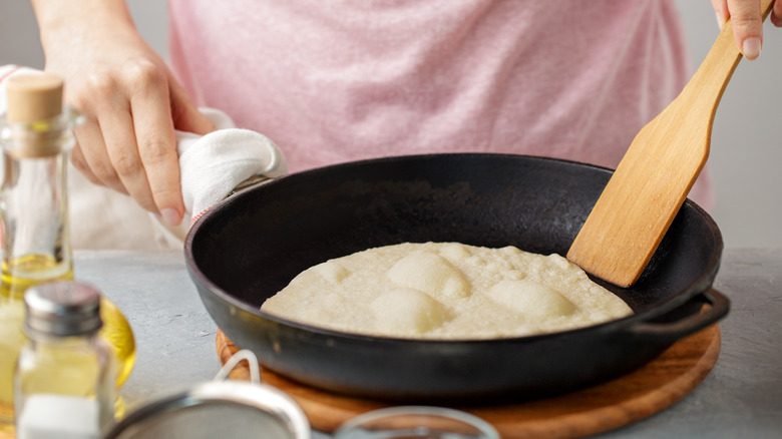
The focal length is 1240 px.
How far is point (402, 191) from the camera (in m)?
0.812
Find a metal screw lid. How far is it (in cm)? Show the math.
Position in the image: (62, 309)
Opposite edges: (26, 309), (99, 309)
Size in the image = 99 − 26 = 73 px
True size ≈ 2.9 cm
Distance from the camera = focal length × true size ÷ size in the image = 1240 × 2.9 ÷ 73 = 49.3 cm
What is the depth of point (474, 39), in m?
0.929
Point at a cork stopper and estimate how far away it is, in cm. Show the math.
Position in the image: (34, 97)
Opposite edges: (8, 105), (61, 89)
Size in the image = √((61 − 8)² + (105 − 89)²) = 55 px
True size ≈ 2.4 cm
Distance from the camera = focal length × true size ÷ size in the image = 1240 × 2.4 ÷ 55 = 54.1 cm
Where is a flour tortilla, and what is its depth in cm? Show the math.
Position in the image: (447, 294)
Opposite edges: (267, 300), (628, 306)
Size in the image = √((628 − 267)² + (306 − 300)²) = 361 px
True size ≈ 20.2 cm
Distance from the camera = focal length × true size ÷ size in the image = 1240 × 20.2 ÷ 361 = 69.4 cm
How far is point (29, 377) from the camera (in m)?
0.523
